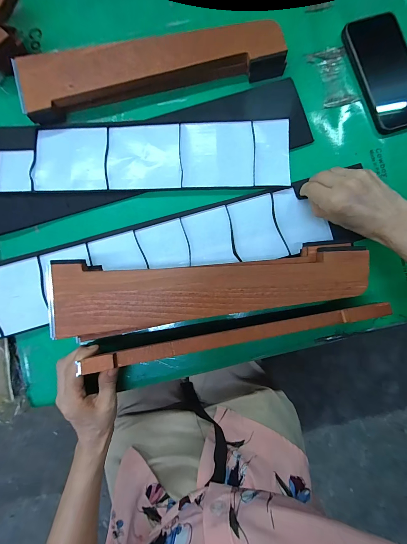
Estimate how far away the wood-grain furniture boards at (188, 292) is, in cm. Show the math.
Edges: (49, 302), (367, 284)
Actual size ≈ 34.8 cm
Size in the image = √((367 − 49)² + (302 − 284)²) = 319 px
Focal length ≈ 260 px
Distance from the camera = focal length × actual size ÷ size in the image = 260 × 34.8 ÷ 319 = 28.4 cm
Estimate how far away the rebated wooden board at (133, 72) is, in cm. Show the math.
Edges: (17, 91), (288, 51)
Actual size ≈ 36.6 cm
Size in the image = √((288 − 17)² + (91 − 51)²) = 274 px
Distance from the camera = focal length × actual size ÷ size in the image = 260 × 36.6 ÷ 274 = 34.7 cm
